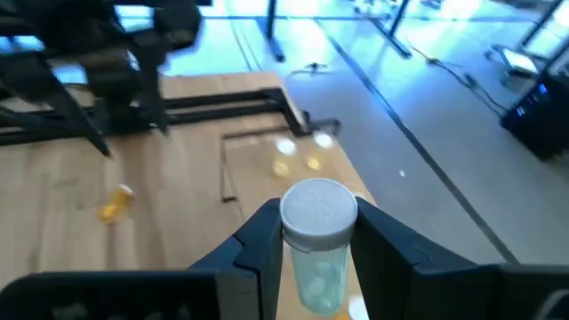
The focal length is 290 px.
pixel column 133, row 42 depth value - 0.243 m
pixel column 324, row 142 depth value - 0.416 m
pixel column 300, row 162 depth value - 0.464 m
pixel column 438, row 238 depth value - 1.604 m
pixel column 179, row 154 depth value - 0.613 m
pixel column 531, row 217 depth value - 1.848 m
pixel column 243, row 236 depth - 0.074 m
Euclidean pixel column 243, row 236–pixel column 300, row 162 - 0.392 m
